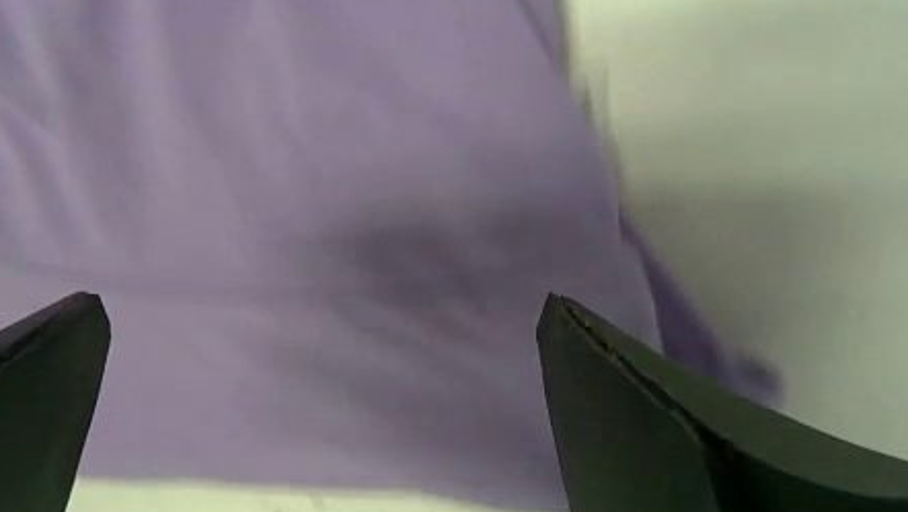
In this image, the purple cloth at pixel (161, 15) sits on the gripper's left.
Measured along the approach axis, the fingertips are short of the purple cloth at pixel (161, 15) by 9.8 centimeters.
